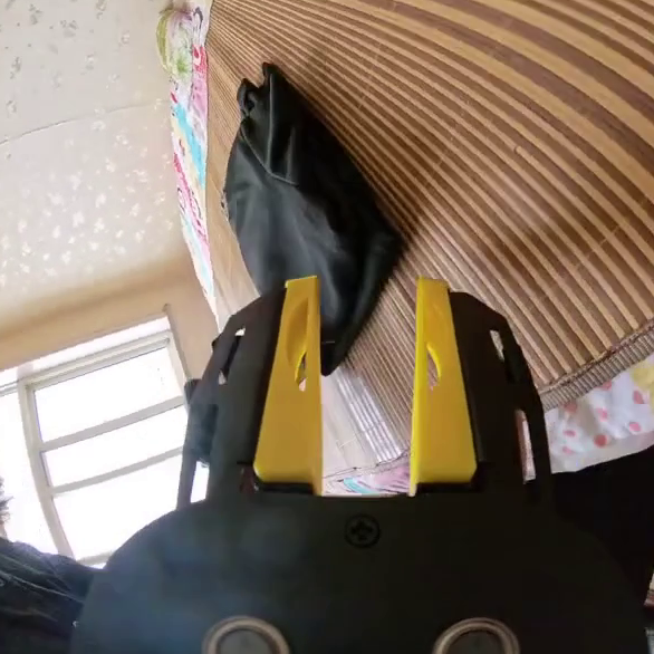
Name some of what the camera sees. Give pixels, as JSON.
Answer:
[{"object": "mat", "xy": [585, 77]}, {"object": "window", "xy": [94, 435]}]

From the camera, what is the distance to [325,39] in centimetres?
21.0

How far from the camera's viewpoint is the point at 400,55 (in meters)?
0.161

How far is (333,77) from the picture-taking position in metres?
0.227

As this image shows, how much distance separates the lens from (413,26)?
14.3cm

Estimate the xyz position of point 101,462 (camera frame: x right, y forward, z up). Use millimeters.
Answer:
(-1509, 1694, -929)

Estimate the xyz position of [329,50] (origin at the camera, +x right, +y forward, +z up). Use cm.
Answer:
(-0.4, 21.4, 25.1)

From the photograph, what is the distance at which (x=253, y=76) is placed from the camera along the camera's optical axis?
0.344 m

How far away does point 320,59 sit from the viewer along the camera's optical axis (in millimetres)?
228

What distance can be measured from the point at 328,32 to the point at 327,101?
6.8 centimetres

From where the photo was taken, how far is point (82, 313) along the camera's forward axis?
5.969 ft

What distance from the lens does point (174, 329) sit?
6.505ft
